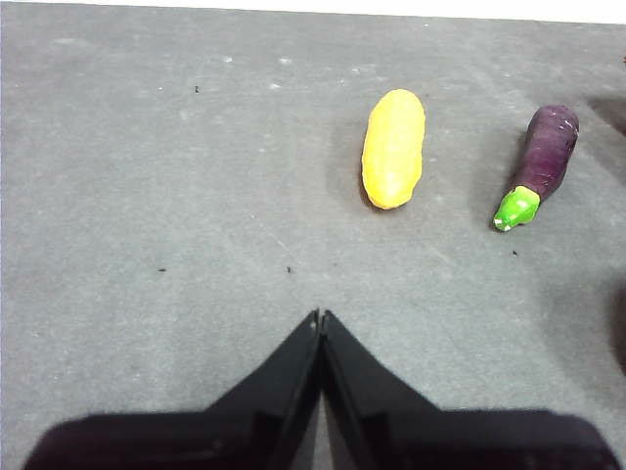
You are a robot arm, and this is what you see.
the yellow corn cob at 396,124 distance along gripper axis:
0.215 m.
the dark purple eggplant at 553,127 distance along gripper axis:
0.235 m.
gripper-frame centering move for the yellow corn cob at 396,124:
Right: 0.055 m; up: 0.034 m.
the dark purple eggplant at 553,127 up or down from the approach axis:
Up.
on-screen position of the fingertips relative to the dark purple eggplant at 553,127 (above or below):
Below.
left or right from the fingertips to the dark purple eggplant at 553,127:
Right.
